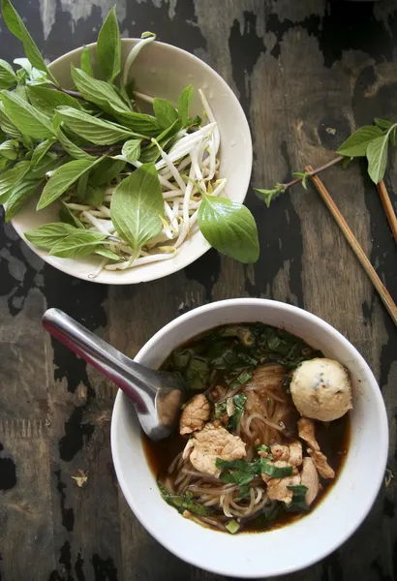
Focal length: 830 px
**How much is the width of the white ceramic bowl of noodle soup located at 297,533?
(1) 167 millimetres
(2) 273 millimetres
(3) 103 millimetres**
(1)

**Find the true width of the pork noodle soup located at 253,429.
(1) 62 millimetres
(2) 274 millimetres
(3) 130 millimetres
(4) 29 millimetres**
(3)

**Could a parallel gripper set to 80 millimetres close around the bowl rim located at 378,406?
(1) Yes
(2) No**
(2)

